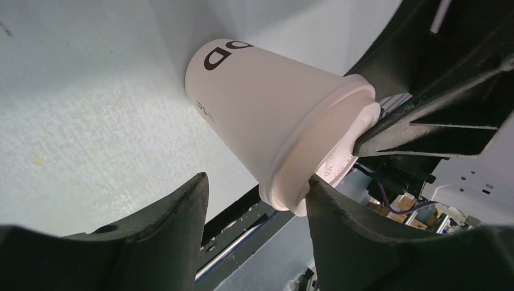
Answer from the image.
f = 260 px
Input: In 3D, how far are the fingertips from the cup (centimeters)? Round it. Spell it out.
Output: Five centimetres
